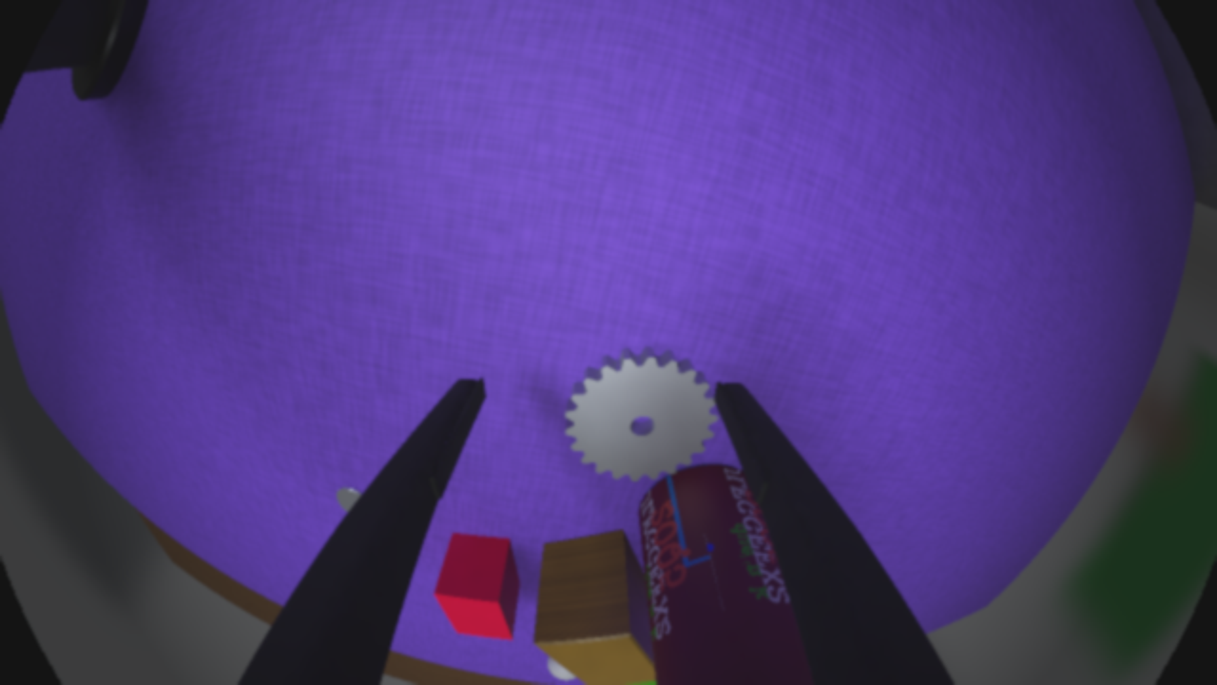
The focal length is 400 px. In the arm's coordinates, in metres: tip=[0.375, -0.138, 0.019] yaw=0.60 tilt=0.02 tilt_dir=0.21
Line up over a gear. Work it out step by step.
Gear: at (639, 396)
Where the gripper would land: (599, 339)
Error right in the picture ~ 0.013 m
Error up in the picture ~ -0.018 m
Picture right, in the arm's axes = (cos(yaw), sin(yaw)) = (cos(0.60), sin(0.60)) = (0.825, 0.565)
Picture up, in the arm's axes = (-sin(yaw), cos(yaw)) = (-0.565, 0.825)
Move = error right * picture right + error up * picture up = 0.013 * (0.825, 0.565) + (-0.018) * (-0.565, 0.825) = (0.021, -0.008) m
Goal = tip + move = (0.375, -0.138) + (0.021, -0.008) = (0.396, -0.146) m
Length of the move = sqrt(0.021**2 + (-0.008)**2) = 0.022 m
Lined up already (within 0.02 m)? 0.022 >= 0.02, so no
